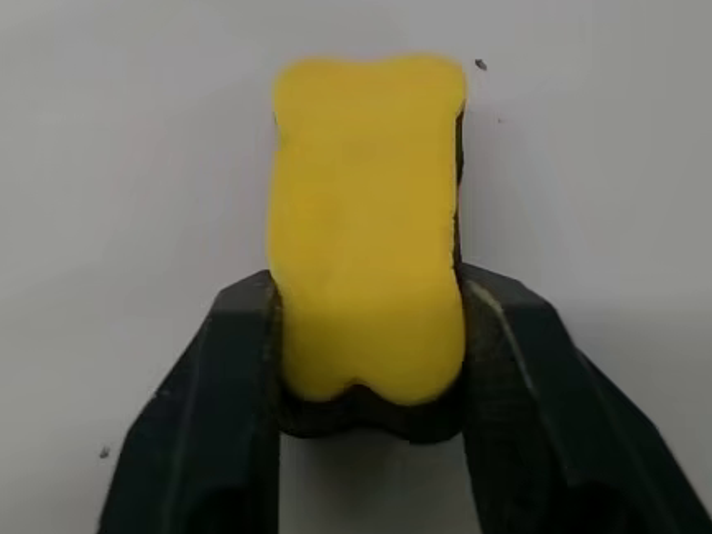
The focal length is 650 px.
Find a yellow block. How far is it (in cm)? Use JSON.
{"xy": [367, 230], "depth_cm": 9.2}
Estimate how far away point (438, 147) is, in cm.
9.9
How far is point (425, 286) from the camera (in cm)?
8.6
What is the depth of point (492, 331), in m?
0.074
